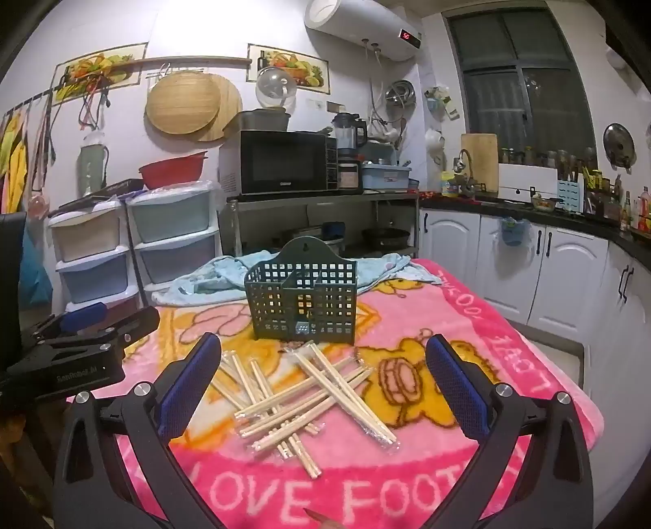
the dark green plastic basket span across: 174 millimetres
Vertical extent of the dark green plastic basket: 142 millimetres
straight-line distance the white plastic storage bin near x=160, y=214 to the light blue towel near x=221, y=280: 396 millimetres
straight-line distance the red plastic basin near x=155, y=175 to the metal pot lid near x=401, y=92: 1748 millimetres
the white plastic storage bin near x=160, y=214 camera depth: 732 millimetres
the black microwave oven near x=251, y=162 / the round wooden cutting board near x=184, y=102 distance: 563 millimetres
